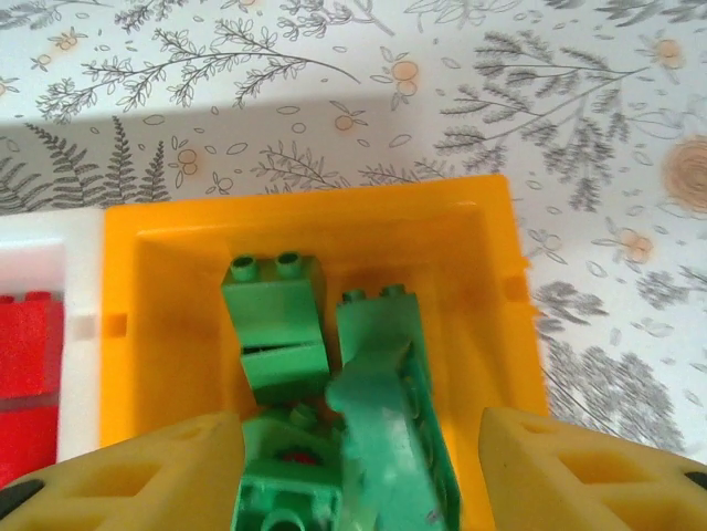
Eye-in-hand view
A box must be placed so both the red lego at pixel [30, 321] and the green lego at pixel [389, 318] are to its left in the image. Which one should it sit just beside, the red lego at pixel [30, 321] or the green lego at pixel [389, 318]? The green lego
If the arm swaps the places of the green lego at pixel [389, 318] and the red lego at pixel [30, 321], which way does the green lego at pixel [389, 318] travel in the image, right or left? Left
